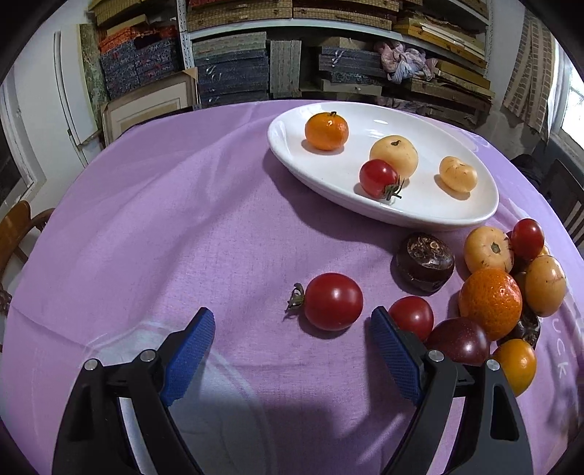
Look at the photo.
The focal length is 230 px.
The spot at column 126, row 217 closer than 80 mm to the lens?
nope
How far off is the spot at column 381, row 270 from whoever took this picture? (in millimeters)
approx. 141 mm
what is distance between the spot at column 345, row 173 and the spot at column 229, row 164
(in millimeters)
approx. 117 mm
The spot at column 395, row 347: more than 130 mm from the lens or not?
nope
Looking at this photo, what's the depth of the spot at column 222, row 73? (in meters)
approx. 0.884 m
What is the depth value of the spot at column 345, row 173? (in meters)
approx. 0.200 m
